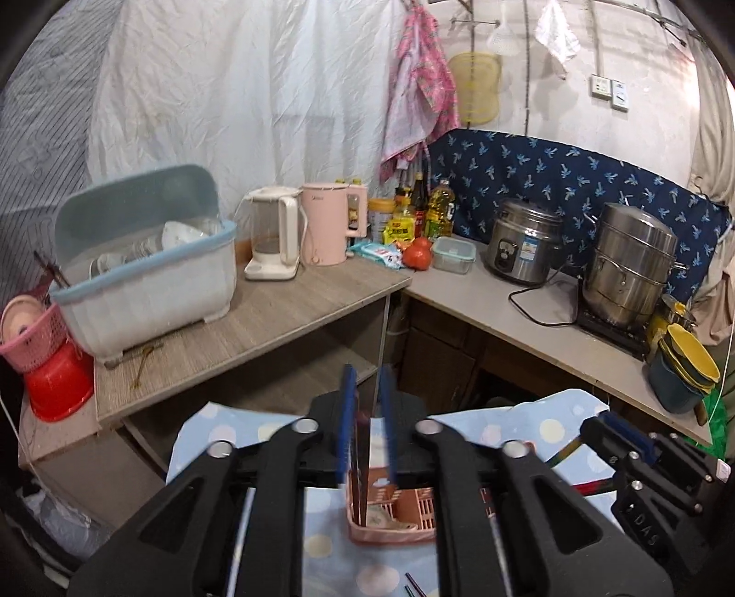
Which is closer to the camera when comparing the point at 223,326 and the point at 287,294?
the point at 223,326

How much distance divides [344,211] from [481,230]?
744mm

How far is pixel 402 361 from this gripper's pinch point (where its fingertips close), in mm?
984

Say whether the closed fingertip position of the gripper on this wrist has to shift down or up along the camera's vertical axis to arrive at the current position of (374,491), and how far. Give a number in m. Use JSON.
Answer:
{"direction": "down", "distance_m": 0.172}

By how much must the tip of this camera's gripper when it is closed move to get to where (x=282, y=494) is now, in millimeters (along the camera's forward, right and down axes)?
(-81, -19, 8)

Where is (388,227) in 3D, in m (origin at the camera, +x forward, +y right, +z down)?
(0.976, 0.073, -0.252)

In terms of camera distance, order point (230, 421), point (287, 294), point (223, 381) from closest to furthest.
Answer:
point (230, 421) < point (287, 294) < point (223, 381)

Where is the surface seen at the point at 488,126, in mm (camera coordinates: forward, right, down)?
(1038, 554, -785)

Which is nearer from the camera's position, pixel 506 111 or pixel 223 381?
pixel 223 381

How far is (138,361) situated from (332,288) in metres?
0.482

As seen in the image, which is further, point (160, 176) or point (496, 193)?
point (496, 193)

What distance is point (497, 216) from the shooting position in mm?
857

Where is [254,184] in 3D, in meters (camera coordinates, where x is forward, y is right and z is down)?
(0.723, -0.325, -0.328)

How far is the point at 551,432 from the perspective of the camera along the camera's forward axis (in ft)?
1.220

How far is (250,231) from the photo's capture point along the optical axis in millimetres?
784

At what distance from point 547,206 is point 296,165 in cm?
95.7

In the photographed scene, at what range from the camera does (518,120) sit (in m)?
0.930

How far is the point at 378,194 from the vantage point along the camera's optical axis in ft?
3.745

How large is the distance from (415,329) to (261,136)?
2.590 ft

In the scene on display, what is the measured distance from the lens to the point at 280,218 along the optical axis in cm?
66.5

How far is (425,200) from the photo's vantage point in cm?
105.7

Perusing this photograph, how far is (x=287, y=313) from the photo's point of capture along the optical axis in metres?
0.583

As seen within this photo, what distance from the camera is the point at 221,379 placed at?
0.810 meters

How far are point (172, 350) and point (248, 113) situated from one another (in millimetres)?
619

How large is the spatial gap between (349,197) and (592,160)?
0.921m

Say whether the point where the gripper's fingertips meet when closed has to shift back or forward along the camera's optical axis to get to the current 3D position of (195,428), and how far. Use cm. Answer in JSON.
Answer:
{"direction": "forward", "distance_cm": 20.6}

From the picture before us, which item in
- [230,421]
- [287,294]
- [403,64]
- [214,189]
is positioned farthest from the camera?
[403,64]
